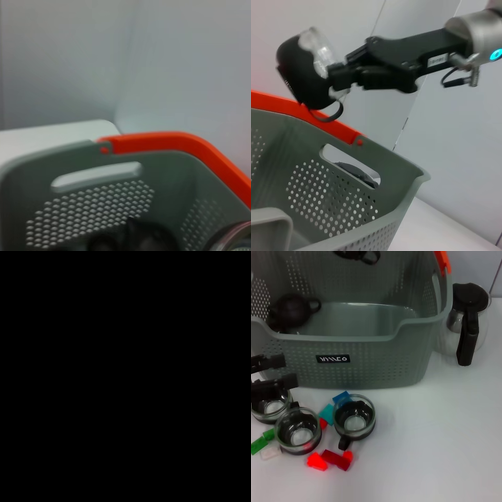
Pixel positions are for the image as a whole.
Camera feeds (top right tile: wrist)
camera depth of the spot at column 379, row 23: 672 mm
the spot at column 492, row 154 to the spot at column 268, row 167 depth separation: 390 mm
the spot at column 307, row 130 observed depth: 504 mm
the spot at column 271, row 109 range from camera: 467 mm
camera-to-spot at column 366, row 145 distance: 468 mm
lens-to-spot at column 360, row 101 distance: 742 mm
